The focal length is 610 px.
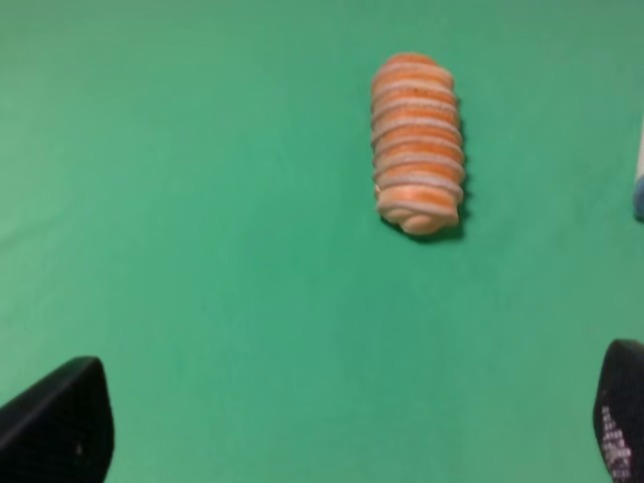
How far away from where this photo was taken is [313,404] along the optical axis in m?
0.376

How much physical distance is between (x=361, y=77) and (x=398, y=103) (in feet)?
0.261

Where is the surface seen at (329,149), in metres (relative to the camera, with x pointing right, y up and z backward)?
(0.007, 0.068, -0.468)

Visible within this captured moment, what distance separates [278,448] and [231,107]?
26.6 centimetres

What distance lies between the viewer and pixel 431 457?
1.180 feet

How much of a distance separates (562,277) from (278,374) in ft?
0.654

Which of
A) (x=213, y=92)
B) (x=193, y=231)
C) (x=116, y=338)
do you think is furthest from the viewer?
(x=213, y=92)

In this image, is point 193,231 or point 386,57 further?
point 386,57

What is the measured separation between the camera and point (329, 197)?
0.447 m

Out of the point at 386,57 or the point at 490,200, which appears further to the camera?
the point at 386,57

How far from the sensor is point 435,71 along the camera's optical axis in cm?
45.3

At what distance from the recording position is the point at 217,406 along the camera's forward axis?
37.7 cm

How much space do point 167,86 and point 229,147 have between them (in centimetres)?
8.4

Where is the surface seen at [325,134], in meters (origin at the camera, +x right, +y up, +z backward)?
(0.004, 0.081, -0.475)

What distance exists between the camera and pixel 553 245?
0.424 metres

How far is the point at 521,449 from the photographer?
361 mm

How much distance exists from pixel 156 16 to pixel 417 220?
0.309 m

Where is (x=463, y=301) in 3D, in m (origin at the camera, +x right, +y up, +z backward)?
(0.094, -0.042, -0.405)

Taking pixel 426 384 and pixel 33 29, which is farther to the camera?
pixel 33 29

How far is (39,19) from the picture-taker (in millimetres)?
545

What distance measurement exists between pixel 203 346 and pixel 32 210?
0.169 m

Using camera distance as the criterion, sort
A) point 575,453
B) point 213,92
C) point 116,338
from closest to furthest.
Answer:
point 575,453, point 116,338, point 213,92

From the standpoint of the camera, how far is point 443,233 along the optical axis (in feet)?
1.411
